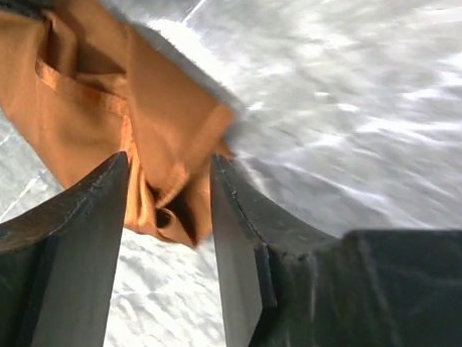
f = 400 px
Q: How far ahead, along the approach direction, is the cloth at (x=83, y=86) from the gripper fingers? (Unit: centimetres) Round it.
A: Approx. 6cm.
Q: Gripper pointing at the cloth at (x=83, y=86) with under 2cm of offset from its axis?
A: No.
